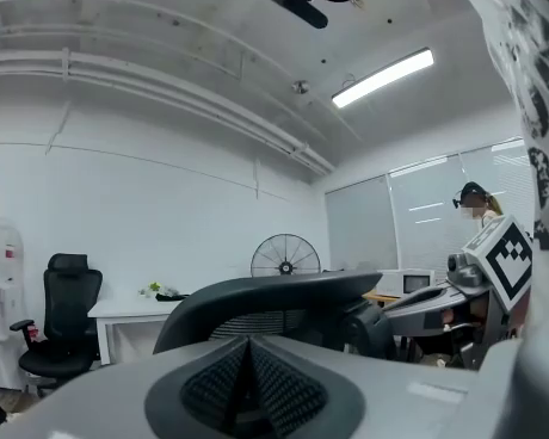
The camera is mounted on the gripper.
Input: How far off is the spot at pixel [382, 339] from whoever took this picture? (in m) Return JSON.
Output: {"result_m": 0.20}
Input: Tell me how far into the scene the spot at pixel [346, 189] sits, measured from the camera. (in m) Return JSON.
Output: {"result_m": 3.10}
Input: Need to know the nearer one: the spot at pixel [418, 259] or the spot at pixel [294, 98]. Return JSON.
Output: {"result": "spot at pixel [418, 259]"}
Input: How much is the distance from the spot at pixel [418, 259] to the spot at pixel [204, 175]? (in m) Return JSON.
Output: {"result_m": 2.99}
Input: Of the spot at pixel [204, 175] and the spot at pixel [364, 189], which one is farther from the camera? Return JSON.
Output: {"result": "spot at pixel [364, 189]"}
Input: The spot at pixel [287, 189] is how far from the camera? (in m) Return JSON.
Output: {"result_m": 3.07}
